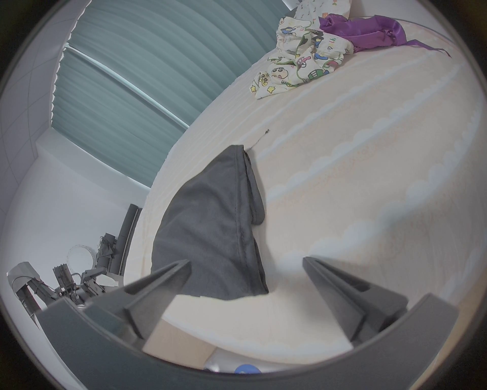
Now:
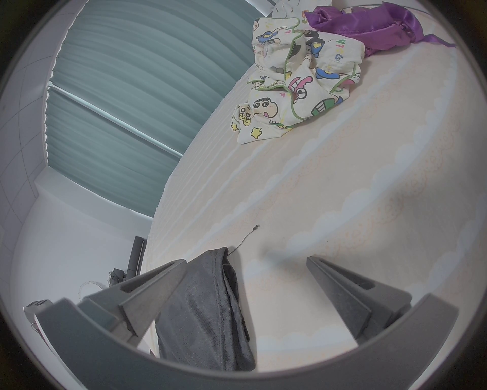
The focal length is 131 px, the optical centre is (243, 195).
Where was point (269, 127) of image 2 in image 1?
[281, 85]
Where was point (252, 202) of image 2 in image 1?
[265, 123]
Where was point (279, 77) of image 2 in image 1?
[291, 57]
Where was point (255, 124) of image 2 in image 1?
[271, 84]
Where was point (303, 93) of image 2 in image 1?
[304, 64]
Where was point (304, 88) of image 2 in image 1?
[305, 62]
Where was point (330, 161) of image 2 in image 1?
[315, 96]
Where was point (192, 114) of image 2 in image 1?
[205, 88]
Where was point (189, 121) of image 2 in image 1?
[200, 94]
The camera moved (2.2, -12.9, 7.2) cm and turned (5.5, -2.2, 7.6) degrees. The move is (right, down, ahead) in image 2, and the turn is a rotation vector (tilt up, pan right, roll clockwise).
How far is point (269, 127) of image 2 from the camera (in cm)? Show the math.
Match in image 1: (281, 85)
Lens distortion: too large to triangulate
Depth ≈ 18.4 cm
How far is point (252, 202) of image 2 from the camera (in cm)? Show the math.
Match in image 1: (265, 123)
Lens distortion: too large to triangulate
Depth ≈ 16.8 cm
